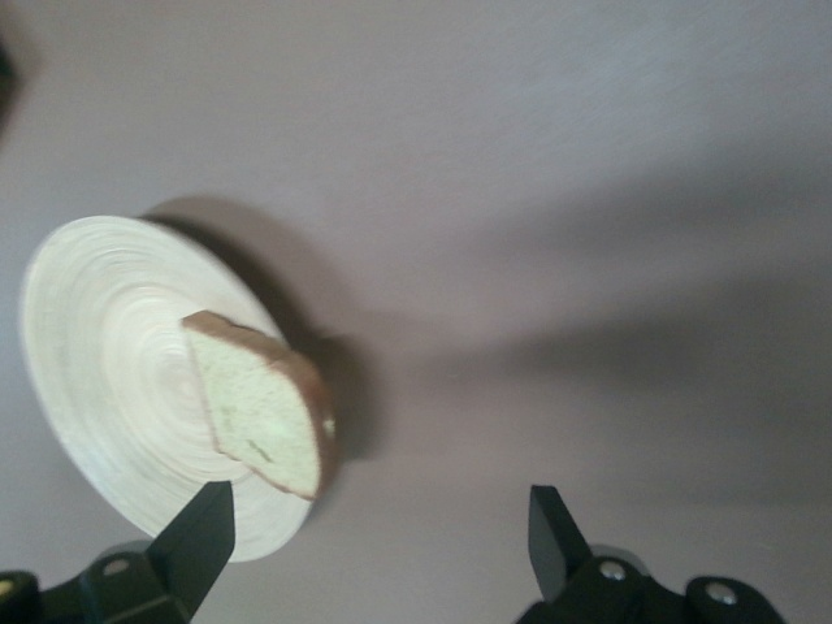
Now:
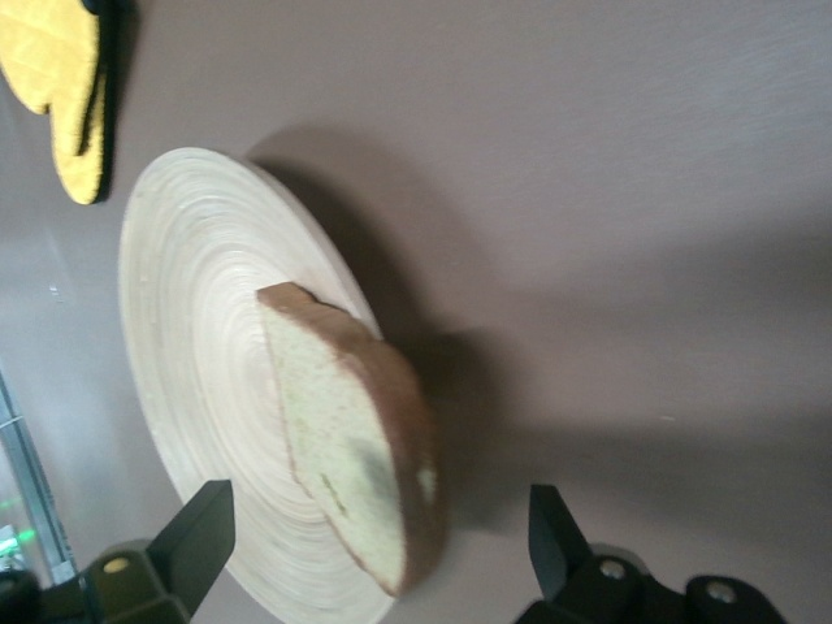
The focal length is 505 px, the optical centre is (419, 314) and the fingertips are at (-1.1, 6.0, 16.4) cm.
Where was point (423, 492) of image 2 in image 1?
[327, 433]
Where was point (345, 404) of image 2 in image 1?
[273, 390]
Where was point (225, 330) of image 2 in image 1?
[137, 347]
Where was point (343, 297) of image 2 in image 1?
[259, 323]
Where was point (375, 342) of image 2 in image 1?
[288, 351]
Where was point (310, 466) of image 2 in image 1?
[237, 437]
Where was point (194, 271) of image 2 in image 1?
[105, 302]
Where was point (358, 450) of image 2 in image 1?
[283, 416]
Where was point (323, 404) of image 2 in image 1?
[252, 393]
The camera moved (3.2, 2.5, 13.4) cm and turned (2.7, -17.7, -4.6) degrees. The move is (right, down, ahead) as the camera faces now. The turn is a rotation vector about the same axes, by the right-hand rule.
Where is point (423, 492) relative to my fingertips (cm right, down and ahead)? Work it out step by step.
Same point in image 1: (327, 433)
Lens distortion: small
Corrected for the turn = (327, 433) rotated by (-2.7, 17.7, 4.6) degrees = (474, 456)
Disparity in x = 474 - 423 = 51 px
Pixels from centre = 474 - 419 = 55 px
Depth = (focal length * move right - pixels from centre * move ahead) / disparity = (505 * 3.2 - 55 * 13.4) / 51 = (1616 - 737) / 51 = 879 / 51 = 17.2 cm
Right of the camera = (x - centre x) * depth / focal length = (423 - 419) * 17.2 / 505 = 0.1 cm
Down from the camera = (y - centre y) * depth / focal length = (492 - 314) * 17.2 / 505 = 6.1 cm
Offset = (right, down, depth) - fingertips = (0.1, 6.1, 17.2) - (-1.1, 6.0, 16.4) = (1.2, 0.1, 0.8) cm
If I closed now, would that point be between the fingertips? maybe
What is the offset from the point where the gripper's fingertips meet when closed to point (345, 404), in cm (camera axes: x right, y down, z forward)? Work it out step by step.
Same point in image 1: (273, 390)
Lens distortion: small
Corrected for the turn = (273, 390) rotated by (-2.7, 17.7, 4.6) degrees = (426, 406)
Disparity in x = 426 - 345 = 81 px
Pixels from centre = 426 - 419 = 7 px
Depth = (focal length * move right - pixels from centre * move ahead) / disparity = (505 * 3.2 - 7 * 13.4) / 81 = (1616 - 93.8) / 81 = 1522.2 / 81 = 18.8 cm
Right of the camera = (x - centre x) * depth / focal length = (345 - 419) * 18.8 / 505 = -2.8 cm
Down from the camera = (y - centre y) * depth / focal length = (404 - 314) * 18.8 / 505 = 3.4 cm
Offset = (right, down, depth) - fingertips = (-2.8, 3.4, 18.8) - (-1.1, 6.0, 16.4) = (-1.7, -2.6, 2.4) cm
If I closed now, would that point be between the fingertips? no
